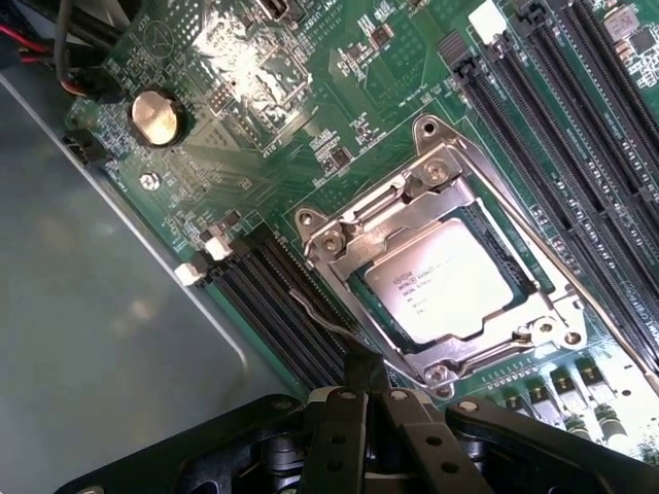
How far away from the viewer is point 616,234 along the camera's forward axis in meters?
0.13

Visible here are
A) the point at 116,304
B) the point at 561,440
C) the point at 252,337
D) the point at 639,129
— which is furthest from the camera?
the point at 252,337

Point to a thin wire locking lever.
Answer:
[311,312]

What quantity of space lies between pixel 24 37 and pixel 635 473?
0.691ft

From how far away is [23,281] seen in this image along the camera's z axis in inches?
5.09

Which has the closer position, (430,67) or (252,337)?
(430,67)

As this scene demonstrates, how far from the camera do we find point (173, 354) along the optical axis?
0.16 m

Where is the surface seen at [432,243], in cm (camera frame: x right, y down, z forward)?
(3.6, -0.3, 14.1)

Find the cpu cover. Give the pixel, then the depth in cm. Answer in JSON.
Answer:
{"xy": [383, 220], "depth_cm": 14.4}

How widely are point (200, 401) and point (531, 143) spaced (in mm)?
150

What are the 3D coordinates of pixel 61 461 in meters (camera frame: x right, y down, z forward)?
(-0.075, 0.059, 0.112)

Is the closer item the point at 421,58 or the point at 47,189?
the point at 421,58

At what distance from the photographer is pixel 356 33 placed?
0.423 feet

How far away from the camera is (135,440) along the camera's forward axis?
0.429 ft

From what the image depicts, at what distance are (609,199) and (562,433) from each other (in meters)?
0.08

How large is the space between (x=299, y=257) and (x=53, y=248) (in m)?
0.09

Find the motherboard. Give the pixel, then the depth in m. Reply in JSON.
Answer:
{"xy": [258, 135], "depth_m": 0.151}

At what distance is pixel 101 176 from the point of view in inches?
6.80

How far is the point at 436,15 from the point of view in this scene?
0.399 ft

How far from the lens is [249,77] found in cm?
14.3
